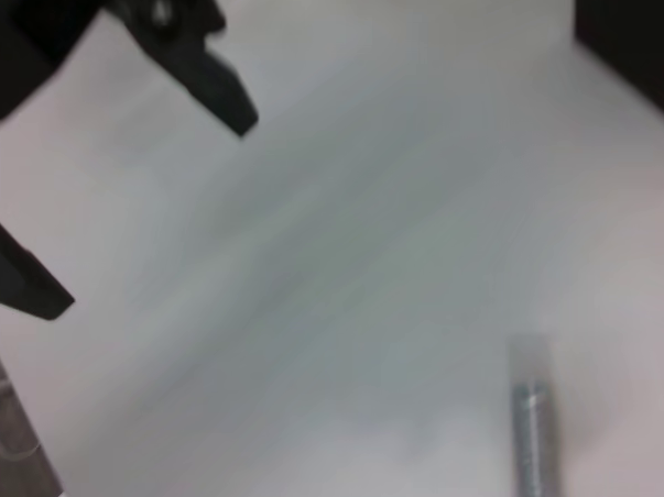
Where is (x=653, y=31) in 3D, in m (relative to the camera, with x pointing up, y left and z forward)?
(0.069, -0.102, 0.212)

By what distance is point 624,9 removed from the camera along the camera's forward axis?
0.709 ft

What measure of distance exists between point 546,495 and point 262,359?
119 mm

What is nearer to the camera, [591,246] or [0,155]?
[591,246]

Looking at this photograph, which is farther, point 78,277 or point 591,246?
point 78,277

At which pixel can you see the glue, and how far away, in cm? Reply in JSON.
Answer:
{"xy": [531, 435], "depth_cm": 23.2}

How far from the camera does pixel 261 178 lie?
0.978 ft

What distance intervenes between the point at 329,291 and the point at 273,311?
26mm

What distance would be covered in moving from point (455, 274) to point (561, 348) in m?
0.05

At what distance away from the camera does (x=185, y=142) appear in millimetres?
317

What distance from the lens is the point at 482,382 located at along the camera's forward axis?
24.6 centimetres

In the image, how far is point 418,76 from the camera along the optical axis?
0.946 feet

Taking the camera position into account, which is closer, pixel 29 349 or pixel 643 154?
pixel 643 154

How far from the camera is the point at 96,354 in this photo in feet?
0.98

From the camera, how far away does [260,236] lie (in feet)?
0.95

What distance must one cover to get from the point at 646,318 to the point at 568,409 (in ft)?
0.14

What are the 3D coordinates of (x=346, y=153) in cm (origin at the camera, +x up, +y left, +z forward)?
(4.1, -0.6, 28.9)

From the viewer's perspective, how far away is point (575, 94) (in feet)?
0.87
